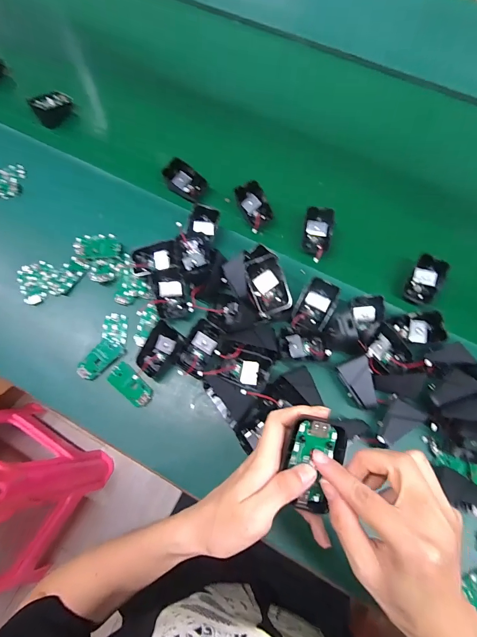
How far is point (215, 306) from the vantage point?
0.454 m

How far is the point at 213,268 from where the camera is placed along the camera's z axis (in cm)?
43.6

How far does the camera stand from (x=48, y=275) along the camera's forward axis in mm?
473

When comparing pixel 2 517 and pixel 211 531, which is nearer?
pixel 211 531

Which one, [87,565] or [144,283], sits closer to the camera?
[87,565]

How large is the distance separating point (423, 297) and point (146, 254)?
0.409 meters

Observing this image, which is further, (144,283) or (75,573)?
(144,283)

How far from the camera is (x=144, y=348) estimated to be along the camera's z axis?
1.390 feet

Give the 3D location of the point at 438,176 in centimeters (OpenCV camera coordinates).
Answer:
(43.8, -31.0, 70.0)

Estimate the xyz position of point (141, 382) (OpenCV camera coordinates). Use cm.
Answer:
(-12.7, 8.4, 42.1)

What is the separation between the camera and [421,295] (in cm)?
46.9

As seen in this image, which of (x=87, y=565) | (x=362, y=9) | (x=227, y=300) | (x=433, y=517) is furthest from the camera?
(x=362, y=9)

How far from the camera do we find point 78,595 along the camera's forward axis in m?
0.281

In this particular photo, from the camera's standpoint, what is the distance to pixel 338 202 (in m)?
0.825

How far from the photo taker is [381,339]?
408 millimetres

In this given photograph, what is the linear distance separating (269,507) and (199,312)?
0.925 feet

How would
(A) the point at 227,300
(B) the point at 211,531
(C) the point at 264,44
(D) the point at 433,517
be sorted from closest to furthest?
1. (D) the point at 433,517
2. (B) the point at 211,531
3. (A) the point at 227,300
4. (C) the point at 264,44

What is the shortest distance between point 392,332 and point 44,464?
93.3cm

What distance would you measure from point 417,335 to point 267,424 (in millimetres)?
286

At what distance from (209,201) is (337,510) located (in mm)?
475

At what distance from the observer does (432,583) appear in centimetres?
19.0

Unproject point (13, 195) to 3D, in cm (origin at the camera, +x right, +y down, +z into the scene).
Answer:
(-37.5, -20.6, 53.3)

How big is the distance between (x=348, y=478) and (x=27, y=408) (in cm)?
113.9
